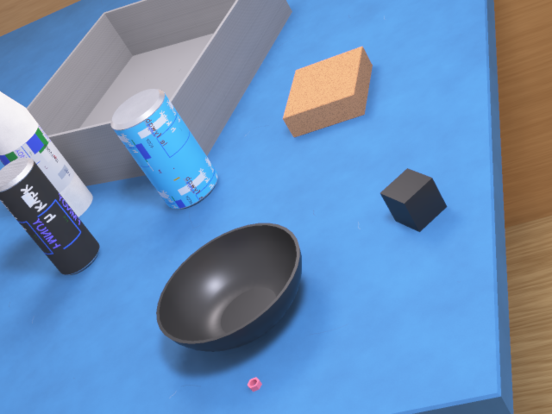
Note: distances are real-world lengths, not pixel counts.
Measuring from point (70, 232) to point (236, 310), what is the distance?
0.26 m

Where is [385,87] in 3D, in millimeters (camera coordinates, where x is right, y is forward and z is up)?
(117, 1056, 128)

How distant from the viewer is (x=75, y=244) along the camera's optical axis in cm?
105.2

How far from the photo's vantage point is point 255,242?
0.90 m

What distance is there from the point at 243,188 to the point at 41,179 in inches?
8.34

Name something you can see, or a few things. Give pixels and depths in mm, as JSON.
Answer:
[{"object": "bin", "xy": [159, 61], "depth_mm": 1415}, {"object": "can", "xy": [165, 148], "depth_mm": 1017}, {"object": "bowl", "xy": [232, 288], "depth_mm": 902}]

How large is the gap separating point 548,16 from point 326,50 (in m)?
0.70

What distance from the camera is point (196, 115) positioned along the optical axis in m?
1.12

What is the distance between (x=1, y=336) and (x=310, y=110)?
16.17 inches

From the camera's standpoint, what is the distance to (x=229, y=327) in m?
0.86

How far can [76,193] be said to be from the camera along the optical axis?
1166mm

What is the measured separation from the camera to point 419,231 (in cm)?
84.3

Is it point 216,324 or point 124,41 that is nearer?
point 216,324

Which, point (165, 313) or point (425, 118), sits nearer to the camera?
point (165, 313)

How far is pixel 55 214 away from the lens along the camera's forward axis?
1032 mm

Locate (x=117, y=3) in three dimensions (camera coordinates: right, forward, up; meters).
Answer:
(-0.279, 1.723, 0.360)

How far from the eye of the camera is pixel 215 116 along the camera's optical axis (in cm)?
115.5

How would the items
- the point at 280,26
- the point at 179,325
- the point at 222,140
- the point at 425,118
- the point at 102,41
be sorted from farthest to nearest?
1. the point at 102,41
2. the point at 280,26
3. the point at 222,140
4. the point at 425,118
5. the point at 179,325
